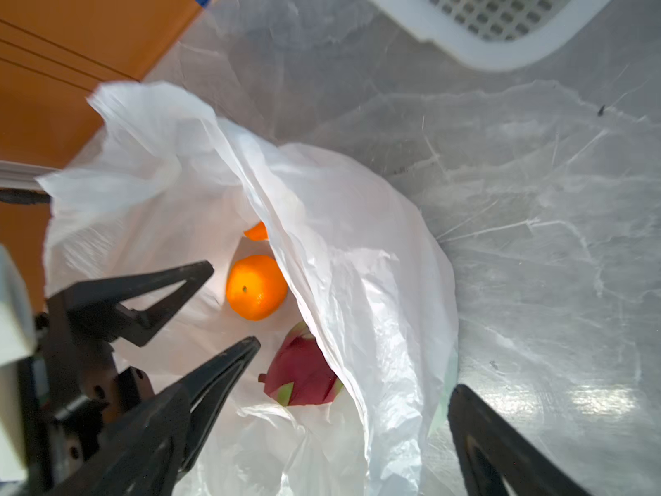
distance camera point x=430, y=354
0.174 m
Given 0.5 m, is point x=170, y=187 nearer the camera than that? True or false?
true
Is the camera more than 0.2 m away from point x=396, y=75? True or false?
true
What distance separates point x=480, y=295 from the camera?
0.260 m
How far is point x=497, y=347 from where the picture was taken?
0.256 m
Distance of point x=329, y=141 from camera < 0.14 m? True or false?
false
distance from camera to point x=264, y=21?
0.354 m
